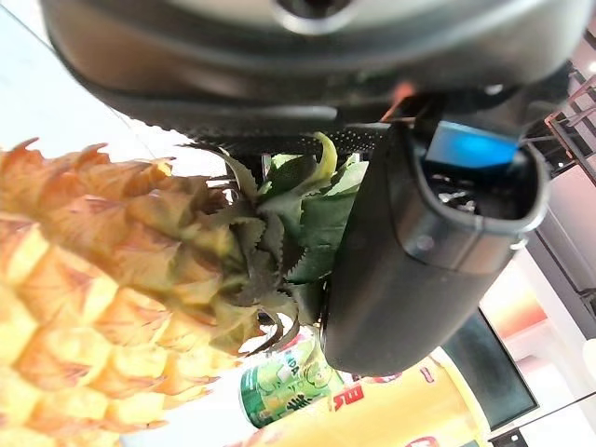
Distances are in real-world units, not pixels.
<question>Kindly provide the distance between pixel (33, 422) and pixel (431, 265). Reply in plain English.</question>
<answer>10.5 centimetres</answer>
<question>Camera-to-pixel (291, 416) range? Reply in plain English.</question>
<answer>Roughly 23.5 centimetres.</answer>
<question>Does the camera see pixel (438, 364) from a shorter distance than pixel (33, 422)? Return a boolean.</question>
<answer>False</answer>
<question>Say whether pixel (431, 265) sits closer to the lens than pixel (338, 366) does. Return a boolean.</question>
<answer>True</answer>
